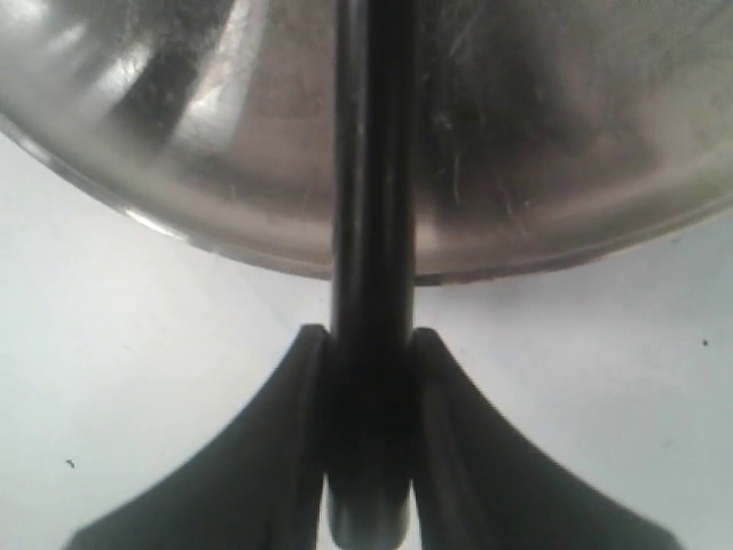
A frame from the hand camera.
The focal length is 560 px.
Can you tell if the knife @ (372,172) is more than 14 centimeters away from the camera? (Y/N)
N
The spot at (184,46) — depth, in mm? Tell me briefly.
Relative to the camera, the spot at (184,46) sits at a depth of 130 millimeters.
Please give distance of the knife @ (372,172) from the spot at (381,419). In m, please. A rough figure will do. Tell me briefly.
Measured in 3D, the distance from the knife @ (372,172) to the spot at (381,419) is 0.05 meters.
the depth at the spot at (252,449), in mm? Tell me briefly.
From the viewpoint of this photo, the spot at (252,449) is 80 millimeters away.
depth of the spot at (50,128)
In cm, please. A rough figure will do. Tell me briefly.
The distance between the lens and the spot at (50,128) is 14 centimeters.
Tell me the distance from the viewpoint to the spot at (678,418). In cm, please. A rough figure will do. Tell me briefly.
The spot at (678,418) appears at a camera distance of 14 centimeters.
